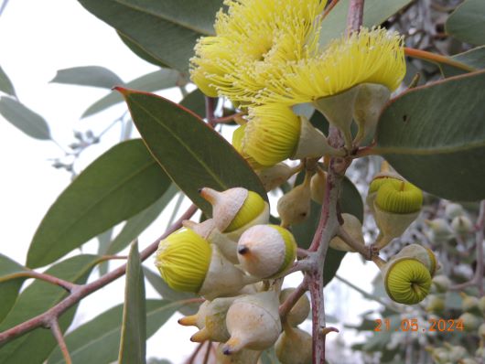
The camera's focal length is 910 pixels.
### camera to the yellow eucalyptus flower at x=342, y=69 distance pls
~14 inches

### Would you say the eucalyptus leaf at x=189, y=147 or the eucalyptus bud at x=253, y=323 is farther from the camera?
The eucalyptus leaf

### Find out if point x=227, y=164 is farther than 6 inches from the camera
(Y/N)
Y

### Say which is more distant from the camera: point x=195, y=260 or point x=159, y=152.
Point x=159, y=152

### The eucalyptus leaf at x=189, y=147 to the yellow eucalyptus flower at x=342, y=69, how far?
~3 inches

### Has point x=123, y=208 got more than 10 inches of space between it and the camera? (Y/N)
Y

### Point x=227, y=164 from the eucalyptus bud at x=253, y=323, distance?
~3 inches

